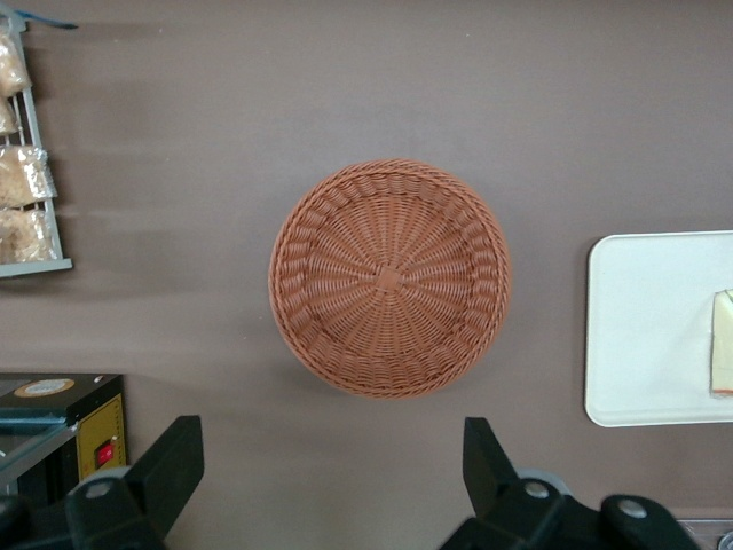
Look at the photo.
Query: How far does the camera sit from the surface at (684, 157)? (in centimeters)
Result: 57.5 centimeters
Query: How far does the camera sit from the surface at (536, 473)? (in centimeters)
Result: 62.8 centimeters
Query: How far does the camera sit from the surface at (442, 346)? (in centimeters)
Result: 58.0 centimeters
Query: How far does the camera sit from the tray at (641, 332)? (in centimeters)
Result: 60.1 centimeters
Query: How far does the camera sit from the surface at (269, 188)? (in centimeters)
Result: 57.9 centimeters
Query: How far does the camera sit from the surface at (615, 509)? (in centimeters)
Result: 9.5 centimeters
